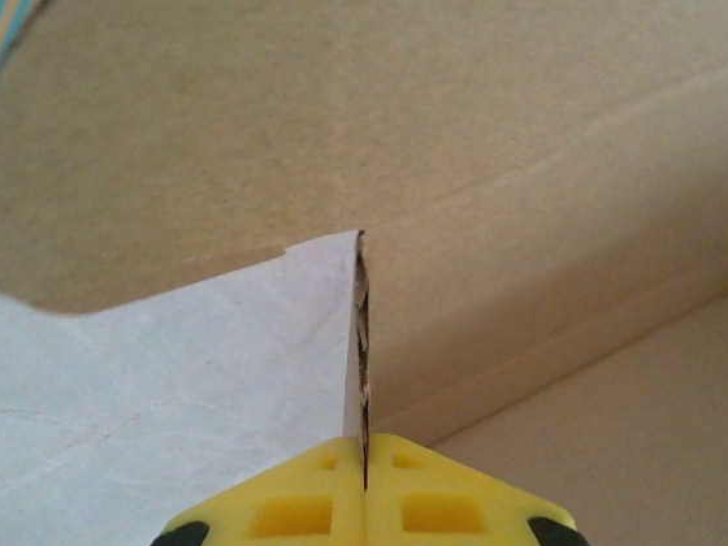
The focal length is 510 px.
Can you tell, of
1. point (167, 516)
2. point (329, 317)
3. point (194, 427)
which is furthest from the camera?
point (329, 317)

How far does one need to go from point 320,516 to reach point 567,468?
22.9 centimetres

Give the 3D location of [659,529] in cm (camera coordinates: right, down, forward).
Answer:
(14.5, 12.6, 24.9)

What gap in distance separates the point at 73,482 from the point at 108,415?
33 millimetres

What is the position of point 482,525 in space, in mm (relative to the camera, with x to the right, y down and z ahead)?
(15, 32, 65)

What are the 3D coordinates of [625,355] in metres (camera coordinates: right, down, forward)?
(0.151, 0.048, 0.294)

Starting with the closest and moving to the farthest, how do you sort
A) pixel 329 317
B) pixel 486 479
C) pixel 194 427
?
pixel 486 479 → pixel 194 427 → pixel 329 317

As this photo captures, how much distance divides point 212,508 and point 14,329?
26.7cm

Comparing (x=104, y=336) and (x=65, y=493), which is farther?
(x=104, y=336)

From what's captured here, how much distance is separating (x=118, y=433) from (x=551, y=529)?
0.804ft

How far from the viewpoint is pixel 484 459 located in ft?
0.844

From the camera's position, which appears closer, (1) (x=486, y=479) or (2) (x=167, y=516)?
(1) (x=486, y=479)

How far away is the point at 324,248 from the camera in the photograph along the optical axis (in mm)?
313

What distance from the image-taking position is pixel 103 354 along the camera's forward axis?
10.64 inches

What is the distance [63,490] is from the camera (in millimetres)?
238

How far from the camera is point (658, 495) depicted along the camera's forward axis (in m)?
0.257

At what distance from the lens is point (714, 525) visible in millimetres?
251

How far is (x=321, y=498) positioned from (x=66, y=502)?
226 millimetres

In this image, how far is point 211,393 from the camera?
0.265 m

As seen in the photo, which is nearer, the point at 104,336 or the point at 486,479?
the point at 486,479

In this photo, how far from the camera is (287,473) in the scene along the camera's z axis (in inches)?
2.97

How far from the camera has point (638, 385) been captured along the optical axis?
28.6 cm

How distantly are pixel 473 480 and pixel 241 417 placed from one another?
20.9cm
